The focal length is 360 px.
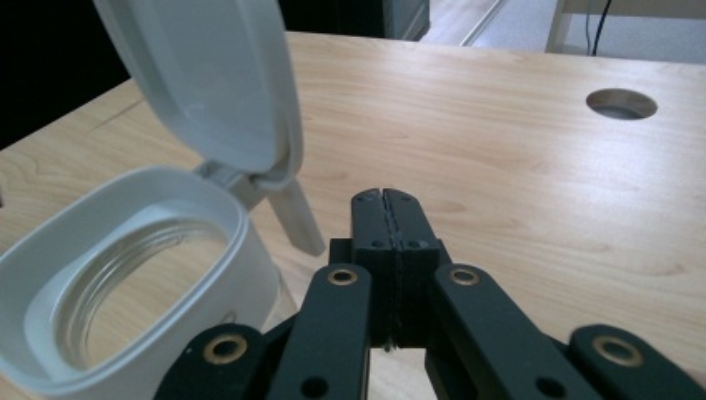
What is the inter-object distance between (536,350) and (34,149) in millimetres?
493

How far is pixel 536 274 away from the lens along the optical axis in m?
0.200

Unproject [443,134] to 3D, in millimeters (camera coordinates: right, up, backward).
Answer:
(76, 54, -301)

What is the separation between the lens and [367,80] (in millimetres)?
384

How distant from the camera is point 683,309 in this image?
176 millimetres

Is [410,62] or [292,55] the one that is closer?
[410,62]

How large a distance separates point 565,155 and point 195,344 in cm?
28.0

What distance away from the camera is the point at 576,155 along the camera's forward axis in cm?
26.1

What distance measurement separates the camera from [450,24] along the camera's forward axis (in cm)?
204.0

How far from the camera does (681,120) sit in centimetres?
27.4

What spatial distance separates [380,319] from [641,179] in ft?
0.807

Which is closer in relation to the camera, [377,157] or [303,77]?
[377,157]

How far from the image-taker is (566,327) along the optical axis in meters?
0.177

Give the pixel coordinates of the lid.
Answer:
[207, 85]

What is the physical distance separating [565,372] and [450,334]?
19mm

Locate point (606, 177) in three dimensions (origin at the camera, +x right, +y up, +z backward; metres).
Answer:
(0.172, 0.015, -0.243)

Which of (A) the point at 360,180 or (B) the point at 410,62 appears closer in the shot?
(A) the point at 360,180

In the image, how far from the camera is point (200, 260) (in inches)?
9.44
